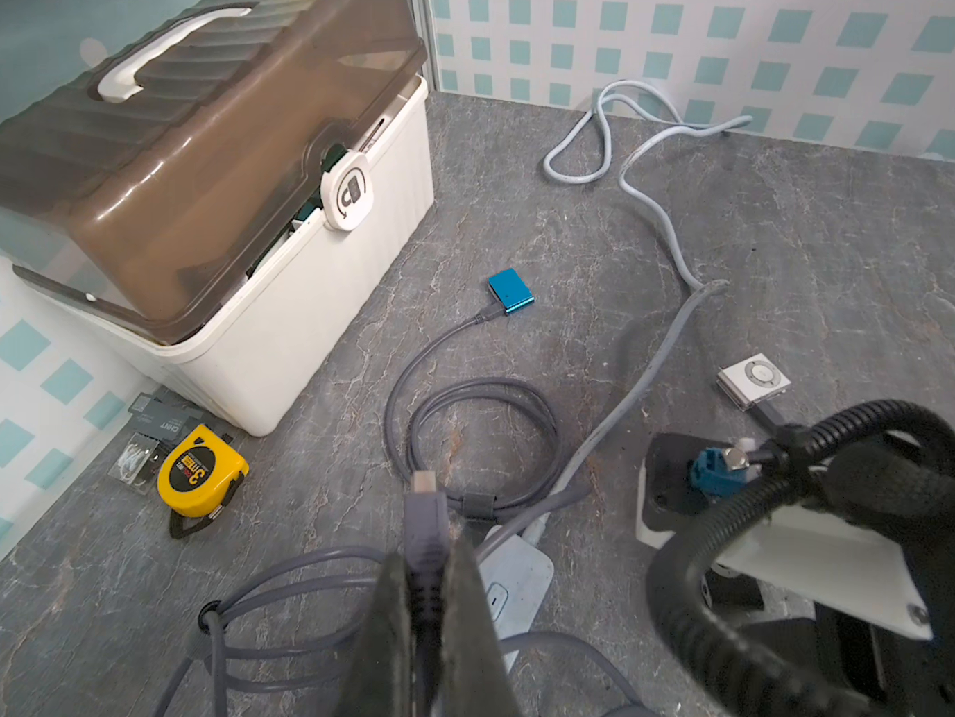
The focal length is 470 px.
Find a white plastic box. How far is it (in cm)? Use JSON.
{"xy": [313, 318], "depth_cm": 37.9}
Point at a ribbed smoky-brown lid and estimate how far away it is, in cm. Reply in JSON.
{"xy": [198, 130], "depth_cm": 26.1}
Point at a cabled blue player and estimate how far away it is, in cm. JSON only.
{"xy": [511, 291], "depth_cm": 42.9}
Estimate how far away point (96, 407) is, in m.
0.438
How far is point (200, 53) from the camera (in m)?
0.316
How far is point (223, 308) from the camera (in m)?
0.290
